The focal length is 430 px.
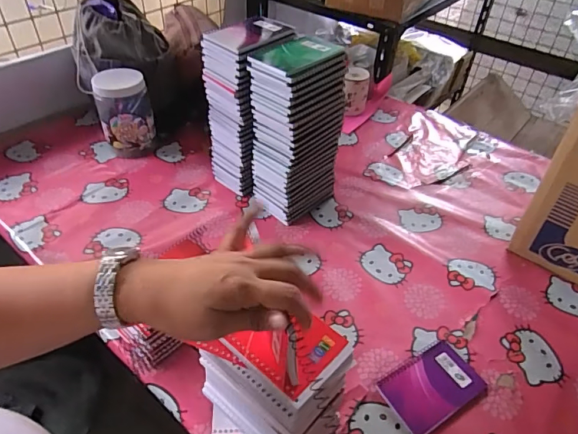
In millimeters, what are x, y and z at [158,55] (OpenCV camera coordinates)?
(-271, -336, 918)

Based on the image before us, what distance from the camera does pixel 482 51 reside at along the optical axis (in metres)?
1.76

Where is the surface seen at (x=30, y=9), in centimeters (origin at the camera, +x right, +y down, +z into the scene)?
(-53.5, -42.9, 91.7)

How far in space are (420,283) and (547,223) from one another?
0.718 ft

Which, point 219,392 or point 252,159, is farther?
point 252,159

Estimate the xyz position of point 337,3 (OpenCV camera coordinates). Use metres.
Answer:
(0.127, -0.557, 1.137)

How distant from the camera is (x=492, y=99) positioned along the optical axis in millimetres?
1726

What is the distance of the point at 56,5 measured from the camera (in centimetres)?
95.1

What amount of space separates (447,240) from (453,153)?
0.29 metres

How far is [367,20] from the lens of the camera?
1126 mm

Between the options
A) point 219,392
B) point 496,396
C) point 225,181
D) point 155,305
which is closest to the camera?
point 155,305

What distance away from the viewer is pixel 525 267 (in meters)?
0.72

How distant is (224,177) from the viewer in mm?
855

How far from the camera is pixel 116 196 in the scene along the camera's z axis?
832 millimetres

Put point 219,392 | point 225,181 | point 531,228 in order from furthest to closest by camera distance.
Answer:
point 225,181, point 531,228, point 219,392

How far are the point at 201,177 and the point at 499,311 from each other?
59.2 cm

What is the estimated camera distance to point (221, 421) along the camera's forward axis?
0.53 m

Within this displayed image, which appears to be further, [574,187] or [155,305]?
[574,187]

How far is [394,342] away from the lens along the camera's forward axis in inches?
24.27

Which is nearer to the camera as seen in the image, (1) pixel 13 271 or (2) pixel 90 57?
(1) pixel 13 271

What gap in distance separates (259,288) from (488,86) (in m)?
1.71

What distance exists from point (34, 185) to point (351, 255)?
61.4cm

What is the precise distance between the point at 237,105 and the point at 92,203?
1.103 feet
